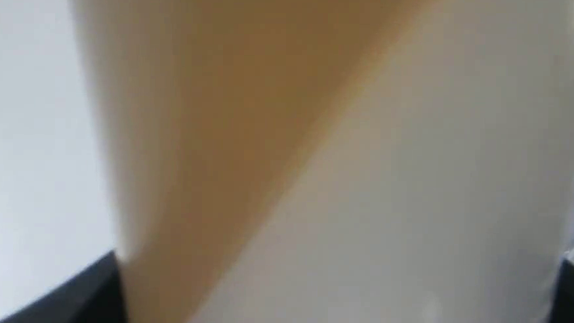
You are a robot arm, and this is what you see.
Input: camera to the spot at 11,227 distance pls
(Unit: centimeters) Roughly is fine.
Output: 45 centimeters
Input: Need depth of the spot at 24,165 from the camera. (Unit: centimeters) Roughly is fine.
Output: 41 centimeters
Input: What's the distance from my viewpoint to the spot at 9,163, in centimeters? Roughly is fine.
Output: 39 centimeters
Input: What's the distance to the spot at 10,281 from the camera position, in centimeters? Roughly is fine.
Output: 50 centimeters
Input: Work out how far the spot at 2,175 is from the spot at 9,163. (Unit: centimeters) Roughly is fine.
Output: 1 centimeter
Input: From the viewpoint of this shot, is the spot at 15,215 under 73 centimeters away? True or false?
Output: true
